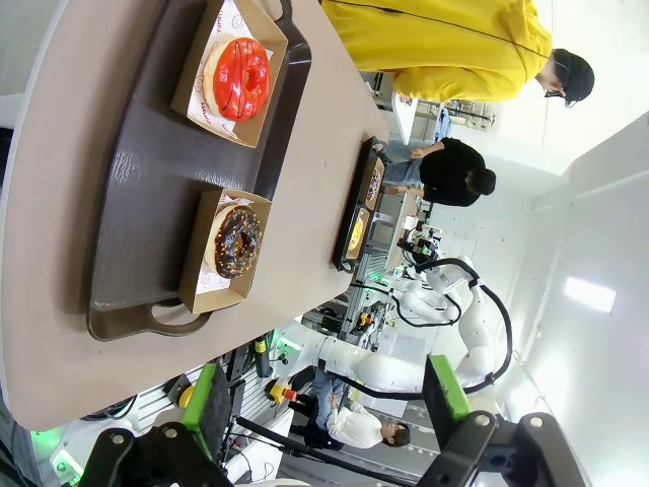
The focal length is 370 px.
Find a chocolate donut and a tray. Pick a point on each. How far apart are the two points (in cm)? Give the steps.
Chocolate donut: pixel (235, 233), depth ≈ 43.4 cm
Tray: pixel (346, 261), depth ≈ 107.7 cm
Gap in the image plane ≈ 18.1 cm
Depth gap = 107.7 − 43.4 = 64.3 cm
Distance = √(gap in the image plane² + depth gap²) = √(18.1² + 64.3²) = 66.8 cm
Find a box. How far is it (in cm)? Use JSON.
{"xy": [188, 101], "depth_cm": 29.4}
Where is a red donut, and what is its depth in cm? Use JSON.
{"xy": [237, 66], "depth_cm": 33.0}
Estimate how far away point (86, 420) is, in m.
0.427
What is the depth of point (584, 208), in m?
3.168
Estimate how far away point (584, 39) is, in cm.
293.3
